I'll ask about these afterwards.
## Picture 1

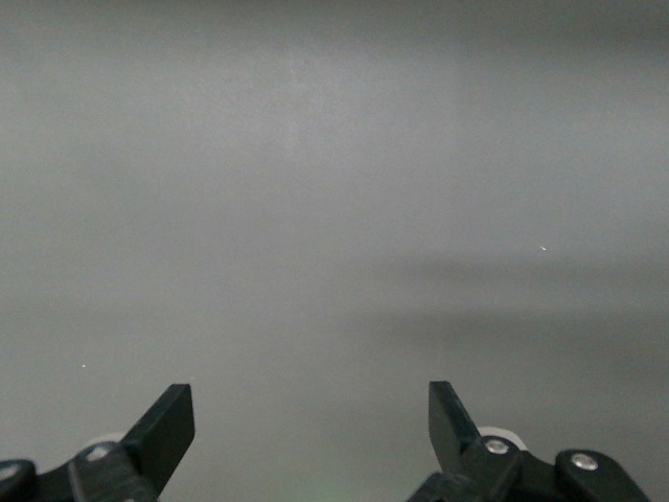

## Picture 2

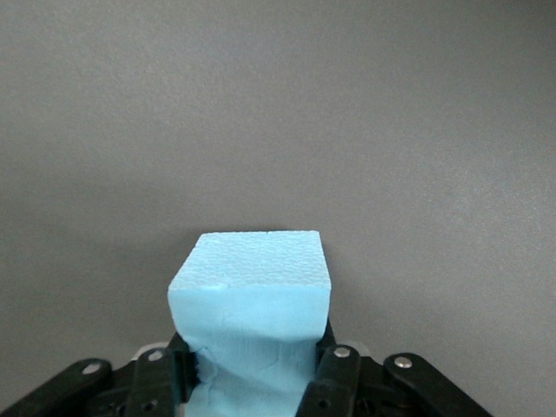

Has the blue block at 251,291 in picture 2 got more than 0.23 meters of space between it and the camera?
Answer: No.
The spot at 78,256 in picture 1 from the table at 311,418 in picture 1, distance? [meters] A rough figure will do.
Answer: 0.43
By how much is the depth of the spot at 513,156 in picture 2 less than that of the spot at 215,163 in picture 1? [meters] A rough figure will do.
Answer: 0.36
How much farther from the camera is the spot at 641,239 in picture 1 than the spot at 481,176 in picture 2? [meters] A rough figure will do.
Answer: 0.32
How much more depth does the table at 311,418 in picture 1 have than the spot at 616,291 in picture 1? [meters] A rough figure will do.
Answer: 0.09
